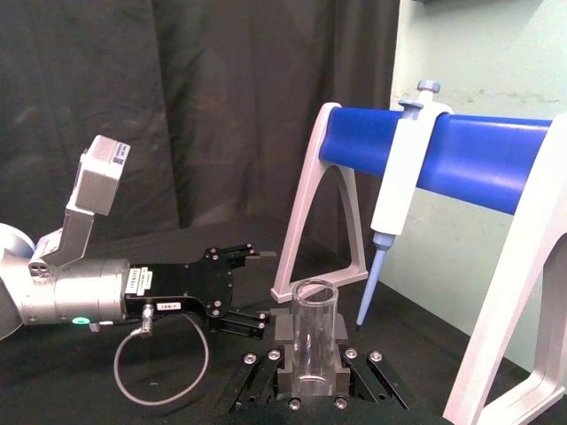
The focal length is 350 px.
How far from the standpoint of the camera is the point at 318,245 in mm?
689

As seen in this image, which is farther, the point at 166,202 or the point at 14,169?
the point at 166,202

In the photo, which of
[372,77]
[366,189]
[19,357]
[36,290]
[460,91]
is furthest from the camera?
[366,189]

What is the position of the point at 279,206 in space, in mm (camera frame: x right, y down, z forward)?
(-9, -16, 873)

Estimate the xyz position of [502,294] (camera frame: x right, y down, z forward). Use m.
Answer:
(0.156, 0.058, 0.246)

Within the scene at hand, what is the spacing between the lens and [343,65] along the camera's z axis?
2.503 feet

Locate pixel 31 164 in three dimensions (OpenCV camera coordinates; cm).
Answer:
(-44.6, -8.7, 61.2)

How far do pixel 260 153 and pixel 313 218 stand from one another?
8.91 inches

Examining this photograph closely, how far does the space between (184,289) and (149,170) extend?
44.5cm

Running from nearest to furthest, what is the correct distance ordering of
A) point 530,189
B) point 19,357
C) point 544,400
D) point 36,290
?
point 530,189 < point 36,290 < point 544,400 < point 19,357

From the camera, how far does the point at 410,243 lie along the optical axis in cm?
88.5

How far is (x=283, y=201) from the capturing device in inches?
34.31

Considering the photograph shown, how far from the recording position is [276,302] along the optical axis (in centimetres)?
50.5

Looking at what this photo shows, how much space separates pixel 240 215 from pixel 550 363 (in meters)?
0.647

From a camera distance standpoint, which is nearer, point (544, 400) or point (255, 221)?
point (544, 400)

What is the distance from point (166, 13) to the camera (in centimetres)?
63.0

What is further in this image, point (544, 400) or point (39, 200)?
point (39, 200)

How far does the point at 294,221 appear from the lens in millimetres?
487

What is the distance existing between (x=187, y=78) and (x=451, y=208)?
2.033ft

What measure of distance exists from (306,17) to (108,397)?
741 mm

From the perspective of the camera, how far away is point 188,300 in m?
0.322

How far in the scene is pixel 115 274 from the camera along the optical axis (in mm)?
311

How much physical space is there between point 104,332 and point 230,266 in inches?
7.90
